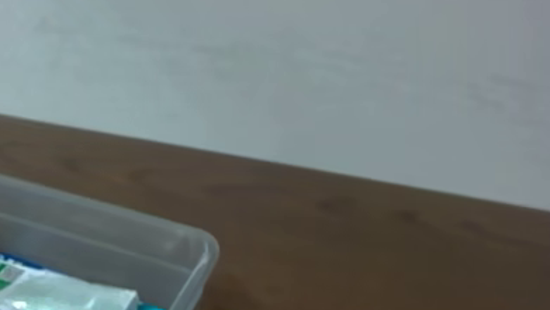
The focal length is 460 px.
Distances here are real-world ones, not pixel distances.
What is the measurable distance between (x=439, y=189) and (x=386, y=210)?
92 mm

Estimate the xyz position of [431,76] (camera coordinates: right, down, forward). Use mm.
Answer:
(174, -87, 548)

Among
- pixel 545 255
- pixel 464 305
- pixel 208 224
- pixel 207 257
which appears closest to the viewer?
pixel 207 257

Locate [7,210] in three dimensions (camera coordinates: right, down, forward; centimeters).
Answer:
(-20.7, 4.3, 32.9)

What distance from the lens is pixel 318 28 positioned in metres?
0.541

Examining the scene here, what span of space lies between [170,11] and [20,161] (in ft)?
0.876

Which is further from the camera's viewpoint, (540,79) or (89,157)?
(89,157)

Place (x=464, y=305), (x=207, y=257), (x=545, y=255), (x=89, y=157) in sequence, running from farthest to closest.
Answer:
(x=89, y=157) → (x=545, y=255) → (x=464, y=305) → (x=207, y=257)

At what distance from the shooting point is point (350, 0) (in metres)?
0.525

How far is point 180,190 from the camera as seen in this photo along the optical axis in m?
0.538

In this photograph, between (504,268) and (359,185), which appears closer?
(504,268)

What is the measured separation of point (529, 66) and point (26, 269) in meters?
0.532

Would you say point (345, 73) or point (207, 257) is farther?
point (345, 73)

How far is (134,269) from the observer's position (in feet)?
1.047

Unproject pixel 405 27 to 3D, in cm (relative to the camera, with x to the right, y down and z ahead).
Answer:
(14.1, -13.8, 53.0)

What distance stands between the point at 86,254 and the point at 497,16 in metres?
0.469

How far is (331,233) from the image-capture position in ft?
1.634

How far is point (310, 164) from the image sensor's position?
61.3 centimetres

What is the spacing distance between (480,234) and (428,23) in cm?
24.1

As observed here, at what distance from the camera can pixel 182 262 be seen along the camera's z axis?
31.2 centimetres

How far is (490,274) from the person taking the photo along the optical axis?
0.471 metres

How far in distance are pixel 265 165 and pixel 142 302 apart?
1.081ft

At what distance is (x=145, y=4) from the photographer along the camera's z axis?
21.91 inches
